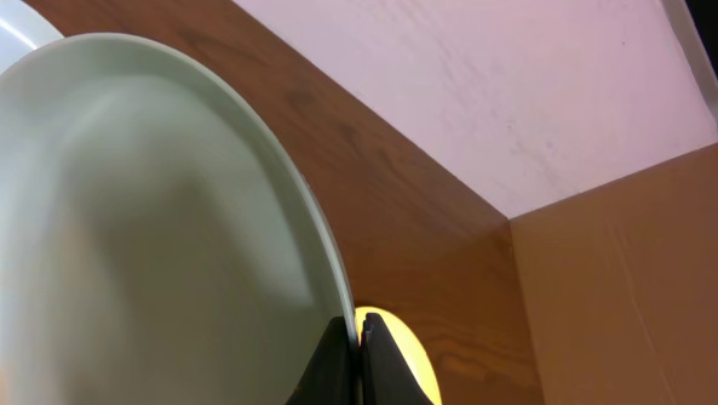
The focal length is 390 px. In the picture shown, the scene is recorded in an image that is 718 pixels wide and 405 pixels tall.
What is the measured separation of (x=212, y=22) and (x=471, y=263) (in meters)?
0.510

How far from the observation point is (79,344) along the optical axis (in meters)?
0.145

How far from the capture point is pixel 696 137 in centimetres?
62.2

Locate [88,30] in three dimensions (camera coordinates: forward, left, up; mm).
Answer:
(329, 234, 149)

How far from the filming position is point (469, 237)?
0.682 metres

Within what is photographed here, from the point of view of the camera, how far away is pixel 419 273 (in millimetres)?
535

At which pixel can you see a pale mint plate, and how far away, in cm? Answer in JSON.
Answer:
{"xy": [143, 228], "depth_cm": 13.6}

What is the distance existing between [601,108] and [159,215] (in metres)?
0.632

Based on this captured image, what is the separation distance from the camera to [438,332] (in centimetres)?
51.3

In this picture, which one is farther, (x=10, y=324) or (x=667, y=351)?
(x=667, y=351)

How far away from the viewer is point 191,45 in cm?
40.7

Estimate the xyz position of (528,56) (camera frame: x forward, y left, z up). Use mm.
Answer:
(515, -220, 190)

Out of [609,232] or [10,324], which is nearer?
[10,324]

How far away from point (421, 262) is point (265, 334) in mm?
450

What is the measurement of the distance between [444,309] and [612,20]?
0.415 meters

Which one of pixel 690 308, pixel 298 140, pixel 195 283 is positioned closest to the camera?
pixel 195 283

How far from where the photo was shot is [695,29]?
0.483 metres

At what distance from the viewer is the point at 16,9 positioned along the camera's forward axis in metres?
0.253
